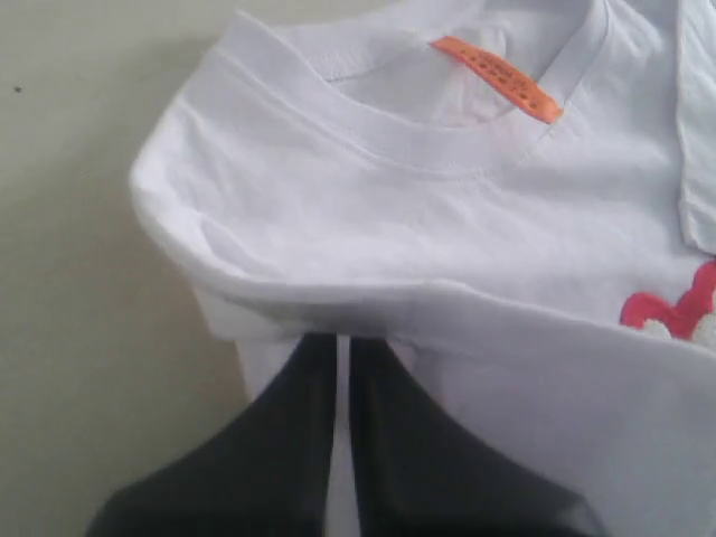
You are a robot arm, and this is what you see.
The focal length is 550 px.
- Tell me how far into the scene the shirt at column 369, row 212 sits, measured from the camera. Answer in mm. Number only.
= 199
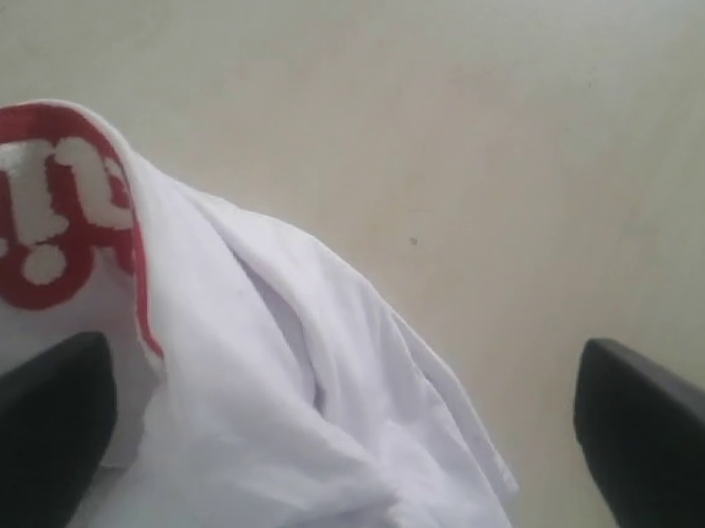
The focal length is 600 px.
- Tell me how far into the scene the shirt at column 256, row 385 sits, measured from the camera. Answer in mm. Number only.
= 205
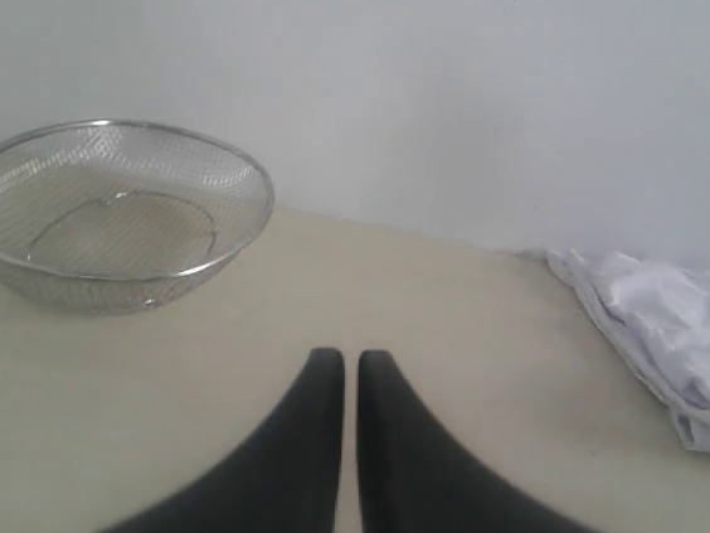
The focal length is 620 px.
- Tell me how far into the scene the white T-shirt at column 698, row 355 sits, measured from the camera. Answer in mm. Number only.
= 552
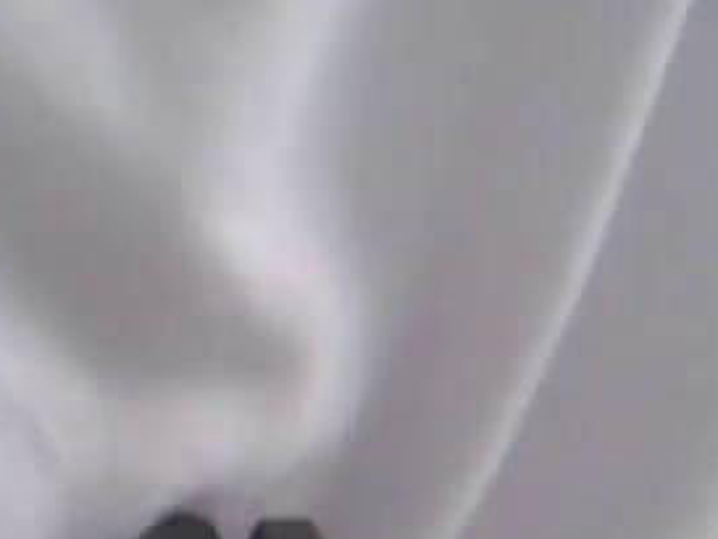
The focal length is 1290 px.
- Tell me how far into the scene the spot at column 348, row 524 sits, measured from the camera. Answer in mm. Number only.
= 156
